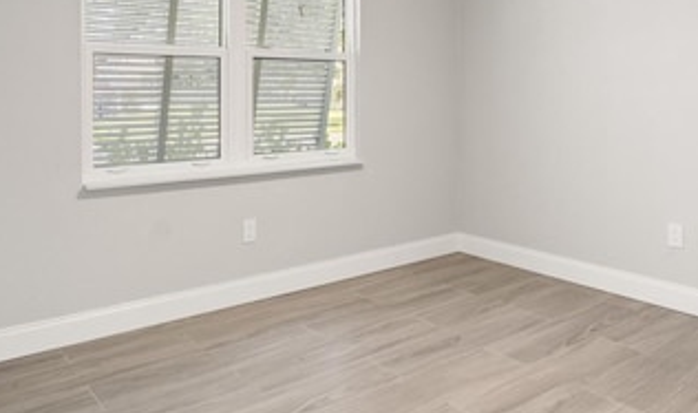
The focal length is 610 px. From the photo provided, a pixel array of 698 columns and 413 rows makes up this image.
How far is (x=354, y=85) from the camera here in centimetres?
421

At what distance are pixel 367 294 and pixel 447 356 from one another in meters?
1.00

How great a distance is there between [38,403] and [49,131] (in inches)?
49.2

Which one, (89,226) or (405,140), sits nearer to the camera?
(89,226)

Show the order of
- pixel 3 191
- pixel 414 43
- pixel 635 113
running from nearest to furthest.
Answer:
pixel 3 191 < pixel 635 113 < pixel 414 43

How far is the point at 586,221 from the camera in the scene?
156 inches

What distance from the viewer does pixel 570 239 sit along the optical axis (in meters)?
4.07

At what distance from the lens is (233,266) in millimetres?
3772

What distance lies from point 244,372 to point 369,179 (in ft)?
5.93

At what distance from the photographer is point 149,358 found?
3.08 m

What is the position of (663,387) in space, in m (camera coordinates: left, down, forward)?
(-1.35, 0.76, 2.61)

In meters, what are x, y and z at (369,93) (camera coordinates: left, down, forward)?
(-0.16, -0.80, 4.26)

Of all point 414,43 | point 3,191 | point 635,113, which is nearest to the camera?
point 3,191

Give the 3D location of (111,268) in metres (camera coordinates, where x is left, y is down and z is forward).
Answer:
(1.22, 0.30, 3.35)

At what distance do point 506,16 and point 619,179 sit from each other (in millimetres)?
1443

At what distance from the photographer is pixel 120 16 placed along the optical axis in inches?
130

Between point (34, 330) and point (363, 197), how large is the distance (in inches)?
82.1

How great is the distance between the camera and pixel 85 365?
3.03 meters

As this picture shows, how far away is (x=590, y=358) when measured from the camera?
2.91 m

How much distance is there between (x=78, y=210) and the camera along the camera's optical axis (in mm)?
3238

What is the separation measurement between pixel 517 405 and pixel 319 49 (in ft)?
8.53

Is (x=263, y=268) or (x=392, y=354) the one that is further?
(x=263, y=268)
